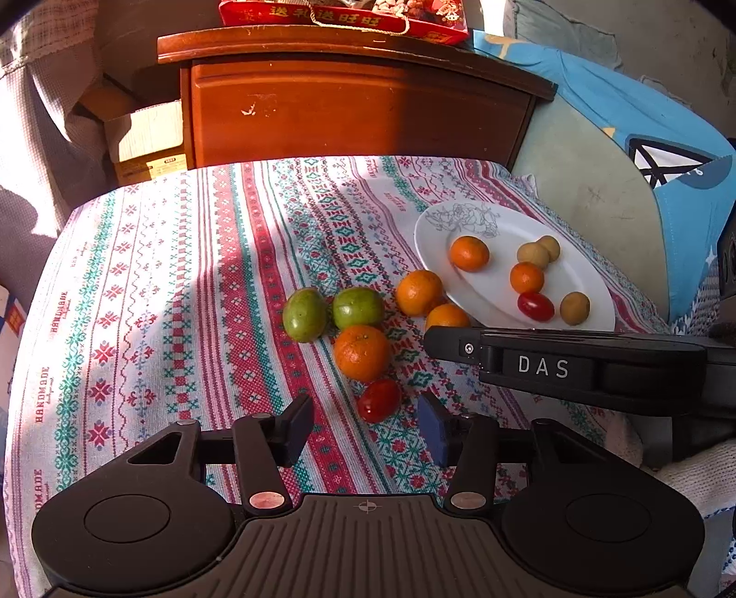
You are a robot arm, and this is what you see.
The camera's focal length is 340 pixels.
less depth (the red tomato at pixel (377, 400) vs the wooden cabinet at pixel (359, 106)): red tomato
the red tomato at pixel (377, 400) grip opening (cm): 2.6
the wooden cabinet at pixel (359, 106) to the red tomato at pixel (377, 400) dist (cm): 32.4
